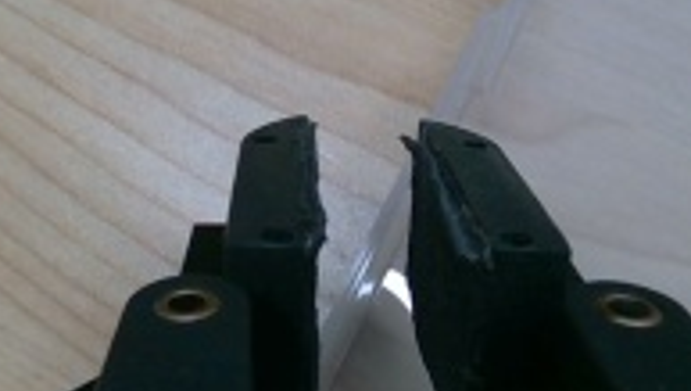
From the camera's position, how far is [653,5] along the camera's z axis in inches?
6.18

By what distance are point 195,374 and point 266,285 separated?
16 millimetres

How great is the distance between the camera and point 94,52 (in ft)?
0.48

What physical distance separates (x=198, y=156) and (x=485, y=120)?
0.05m

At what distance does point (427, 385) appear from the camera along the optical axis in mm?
119

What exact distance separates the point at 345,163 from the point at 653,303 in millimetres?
70

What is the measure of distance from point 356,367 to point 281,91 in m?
0.05

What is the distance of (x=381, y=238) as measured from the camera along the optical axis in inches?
4.71

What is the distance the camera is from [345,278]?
0.12 m

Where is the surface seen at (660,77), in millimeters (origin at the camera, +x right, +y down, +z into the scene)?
(59, -22, 148)

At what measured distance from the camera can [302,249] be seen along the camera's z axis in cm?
7.5

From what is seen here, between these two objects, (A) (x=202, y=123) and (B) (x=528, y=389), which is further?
(A) (x=202, y=123)

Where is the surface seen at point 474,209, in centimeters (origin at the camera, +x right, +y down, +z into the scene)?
(1.3, 0.1, 8.1)

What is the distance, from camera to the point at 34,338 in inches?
4.68

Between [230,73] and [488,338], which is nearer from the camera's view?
[488,338]

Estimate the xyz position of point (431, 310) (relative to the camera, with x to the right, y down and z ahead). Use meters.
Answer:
(0.010, 0.013, 0.092)

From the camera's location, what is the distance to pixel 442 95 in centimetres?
14.4

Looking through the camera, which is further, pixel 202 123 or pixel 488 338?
pixel 202 123

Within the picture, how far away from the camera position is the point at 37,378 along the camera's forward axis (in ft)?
0.38

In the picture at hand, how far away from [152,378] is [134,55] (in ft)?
0.32

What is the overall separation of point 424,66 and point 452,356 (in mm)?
75
